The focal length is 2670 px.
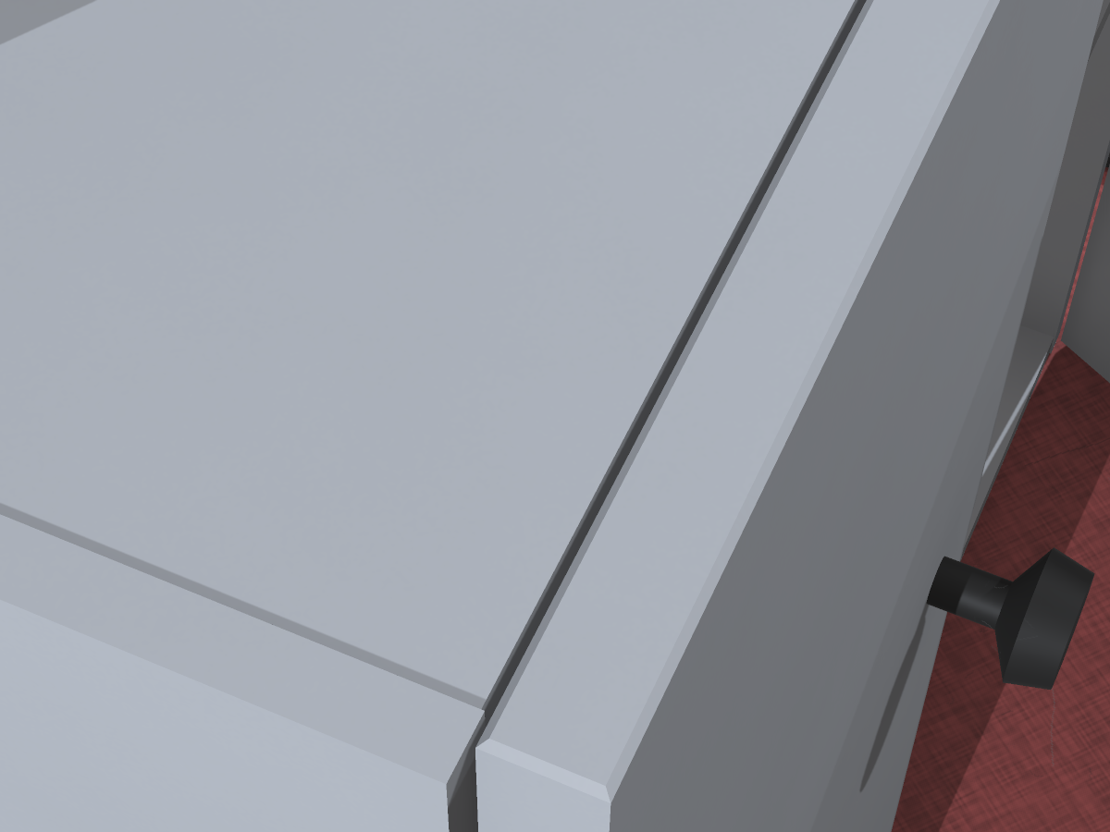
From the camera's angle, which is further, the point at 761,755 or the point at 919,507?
the point at 919,507

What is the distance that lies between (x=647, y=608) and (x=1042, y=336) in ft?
1.895

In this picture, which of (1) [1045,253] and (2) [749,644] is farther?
(1) [1045,253]

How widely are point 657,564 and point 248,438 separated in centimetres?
4.4

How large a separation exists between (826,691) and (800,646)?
0.054 metres

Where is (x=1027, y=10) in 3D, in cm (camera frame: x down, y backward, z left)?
(-5.1, -33.5, -5.9)

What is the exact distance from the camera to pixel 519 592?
261 mm

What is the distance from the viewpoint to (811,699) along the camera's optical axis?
38.4 centimetres

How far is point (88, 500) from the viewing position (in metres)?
0.267

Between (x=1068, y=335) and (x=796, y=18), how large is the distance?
532mm

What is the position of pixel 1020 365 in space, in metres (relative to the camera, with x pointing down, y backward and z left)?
(-0.015, -0.813, -0.142)

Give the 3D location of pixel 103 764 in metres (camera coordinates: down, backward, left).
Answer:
(0.037, -0.282, 0.048)

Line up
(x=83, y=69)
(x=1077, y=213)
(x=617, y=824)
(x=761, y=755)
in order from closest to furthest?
(x=617, y=824) < (x=83, y=69) < (x=761, y=755) < (x=1077, y=213)

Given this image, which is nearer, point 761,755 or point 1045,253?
point 761,755

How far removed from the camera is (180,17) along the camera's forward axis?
0.304 metres

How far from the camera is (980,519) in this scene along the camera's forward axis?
79.1 cm

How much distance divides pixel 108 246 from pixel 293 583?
0.047 meters

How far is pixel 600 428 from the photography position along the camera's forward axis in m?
0.272

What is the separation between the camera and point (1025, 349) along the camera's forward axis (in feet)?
2.677

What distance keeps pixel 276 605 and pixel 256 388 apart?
0.026 metres

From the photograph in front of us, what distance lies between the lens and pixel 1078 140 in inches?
29.43

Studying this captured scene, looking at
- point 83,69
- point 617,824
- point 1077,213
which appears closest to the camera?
point 617,824

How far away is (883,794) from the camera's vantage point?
1.966ft
